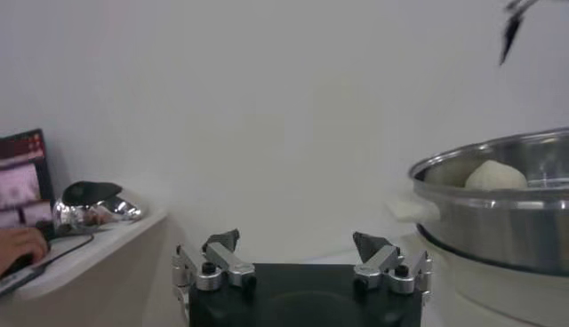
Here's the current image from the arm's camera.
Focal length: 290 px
[request] Quick one: depth of the surface at column 519, row 203? Report lengths in cm.
[reply] 23.8
[request] Taking depth into account, what's the distance between the surface at column 519, row 203 and the surface at column 100, row 125? Report lengths in cm.
[reply] 77.0
[request] Tell me the distance between the camera and the surface at column 29, row 305. Report lengths in cm.
[reply] 72.9
[request] How far is the surface at column 165, row 309 from me, looking through this camera? Report lengths in cm.
[reply] 71.1
[request] 100 cm: is the surface at column 100, row 125 farther than that from the camera? Answer yes or no.
[reply] no
[request] Quick check: how far is the surface at column 173, row 53 from the surface at column 2, row 181? Report lengths in cm.
[reply] 49.7
